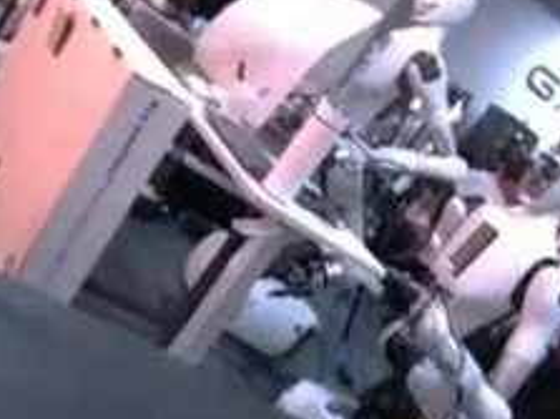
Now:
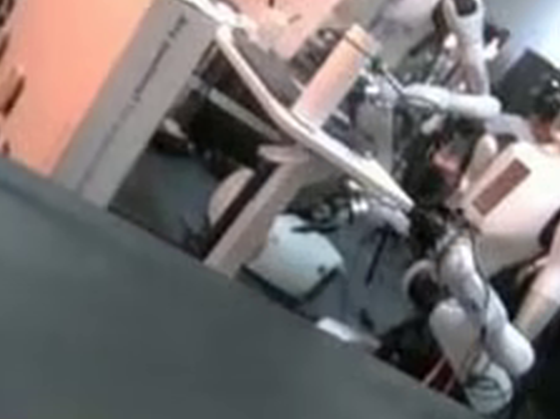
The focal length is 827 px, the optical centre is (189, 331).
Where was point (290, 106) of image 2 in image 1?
[261, 180]
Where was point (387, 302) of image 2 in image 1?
[365, 359]
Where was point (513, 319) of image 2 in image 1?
[489, 380]
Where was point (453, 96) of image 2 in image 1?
[421, 158]
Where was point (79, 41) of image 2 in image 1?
[52, 123]
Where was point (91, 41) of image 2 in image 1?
[64, 123]
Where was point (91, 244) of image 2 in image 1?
[66, 351]
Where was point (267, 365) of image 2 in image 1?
out of view
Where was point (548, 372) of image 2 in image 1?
out of view
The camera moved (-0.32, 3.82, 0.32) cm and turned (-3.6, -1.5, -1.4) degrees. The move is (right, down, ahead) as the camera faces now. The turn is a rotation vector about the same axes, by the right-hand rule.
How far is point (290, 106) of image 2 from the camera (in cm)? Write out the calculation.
Same point in image 1: (261, 180)
Lens distortion: small
With the camera's turn undone = (261, 180) rotated by (3.6, 1.5, 1.4) degrees = (288, 127)
Disparity in y = 127 - 106 = 21 px
Pixels from centre = 127 - 331 = -204 px
Depth = (focal length · move down - pixels from centre · move ahead) / disparity = (827 · 3.82 - (-204) · 0.32) / 21 = (3159.14 - (-65.28)) / 21 = 3224.42 / 21 = 153.5 cm
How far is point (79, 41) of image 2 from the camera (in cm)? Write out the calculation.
Same point in image 1: (52, 123)
Lens distortion: small
With the camera's turn undone = (52, 123) rotated by (3.6, 1.5, 1.4) degrees = (78, 65)
Disparity in y = 65 - 41 = 24 px
Pixels from centre = 65 - 331 = -266 px
Depth = (focal length · move down - pixels from centre · move ahead) / disparity = (827 · 3.82 - (-266) · 0.32) / 24 = (3159.14 - (-85.12)) / 24 = 3244.26 / 24 = 135.2 cm
